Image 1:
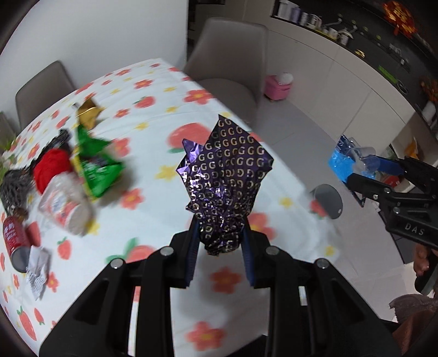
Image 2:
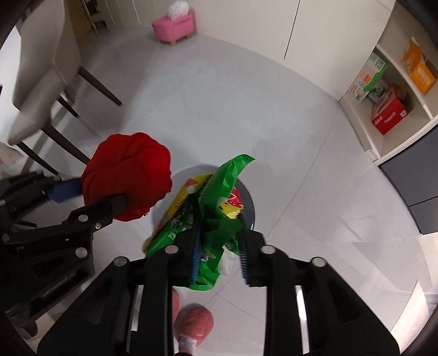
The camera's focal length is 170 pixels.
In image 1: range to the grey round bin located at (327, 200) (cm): 90.1
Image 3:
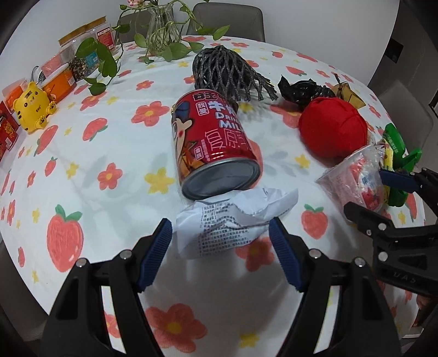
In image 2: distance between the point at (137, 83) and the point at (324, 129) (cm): 109.0
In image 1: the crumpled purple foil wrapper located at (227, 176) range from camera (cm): 10.0
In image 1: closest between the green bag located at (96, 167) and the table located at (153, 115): green bag
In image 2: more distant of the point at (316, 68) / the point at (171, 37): point at (171, 37)
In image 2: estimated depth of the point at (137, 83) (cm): 83.7
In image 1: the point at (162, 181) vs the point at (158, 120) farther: point at (158, 120)
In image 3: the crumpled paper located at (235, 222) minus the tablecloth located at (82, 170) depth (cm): -3.9
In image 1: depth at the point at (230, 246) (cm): 10.2
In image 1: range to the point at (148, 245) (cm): 18.3
